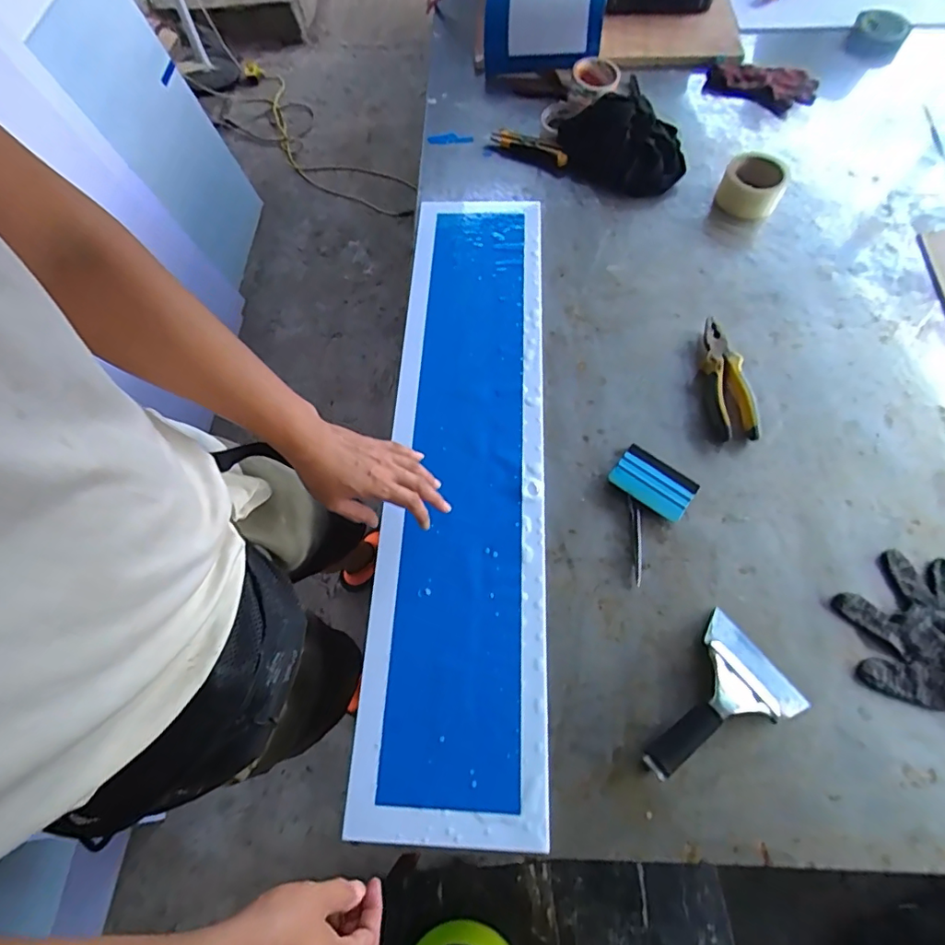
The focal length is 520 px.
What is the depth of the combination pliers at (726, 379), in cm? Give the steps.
Opposite edges: (709, 318), (747, 441)
Actual span parallel to the image plane ≈ 17.6 cm
Span in the image = sqrt((747 - 709)^2 + (441 - 318)^2) = 129 px
Depth = focal length * actual span / span in the image = 520 * 17.6 / 129 = 70.9 cm
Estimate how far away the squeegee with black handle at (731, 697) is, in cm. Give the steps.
Opposite edges: (647, 767), (765, 654)
Actual span parallel to the image plane ≈ 16.8 cm
Span in the image = sqrt((765 - 647)^2 + (767 - 654)^2) = 163 px
Depth = focal length * actual span / span in the image = 520 * 16.8 / 163 = 53.6 cm
